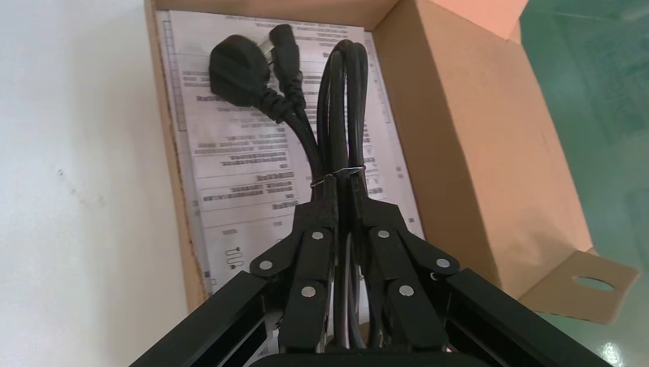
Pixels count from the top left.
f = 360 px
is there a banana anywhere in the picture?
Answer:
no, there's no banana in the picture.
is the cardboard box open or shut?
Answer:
the cardboard box is open.
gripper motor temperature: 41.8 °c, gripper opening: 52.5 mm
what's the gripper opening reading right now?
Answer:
the gripper opening reads 52.5 mm.
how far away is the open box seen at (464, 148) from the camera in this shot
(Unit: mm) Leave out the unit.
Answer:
253
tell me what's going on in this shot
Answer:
a black gripper is over a brown cardboard box with printed paper and a bundled black cable with a plug, next to a white surface and a green one.
